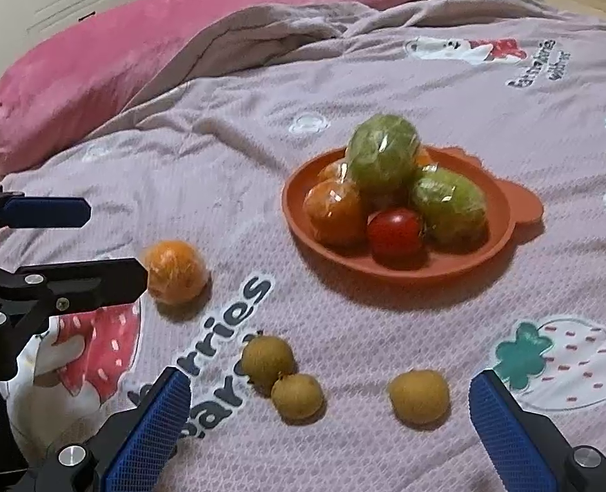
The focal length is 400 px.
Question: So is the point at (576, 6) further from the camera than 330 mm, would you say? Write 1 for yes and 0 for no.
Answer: 1

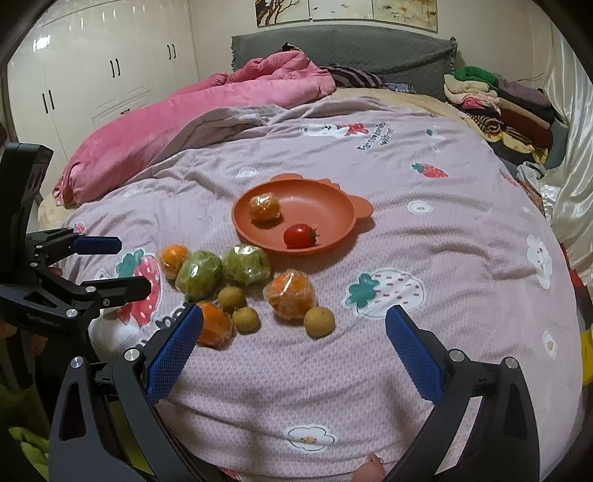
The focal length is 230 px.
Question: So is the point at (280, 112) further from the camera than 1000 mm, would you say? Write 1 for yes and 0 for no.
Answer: 0

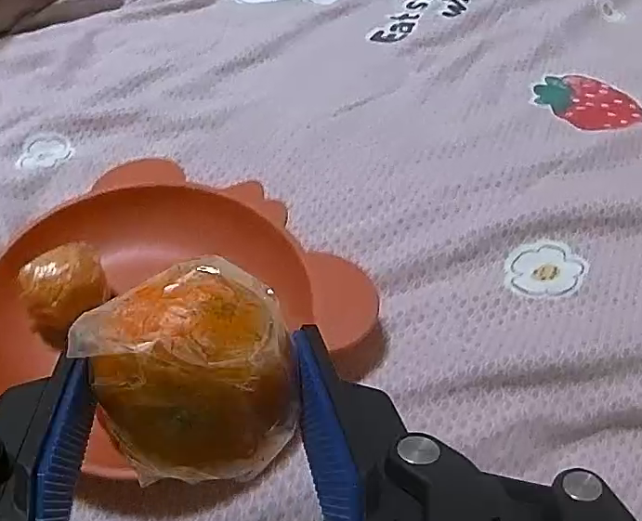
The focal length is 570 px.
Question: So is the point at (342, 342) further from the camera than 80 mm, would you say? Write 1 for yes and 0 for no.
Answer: 1

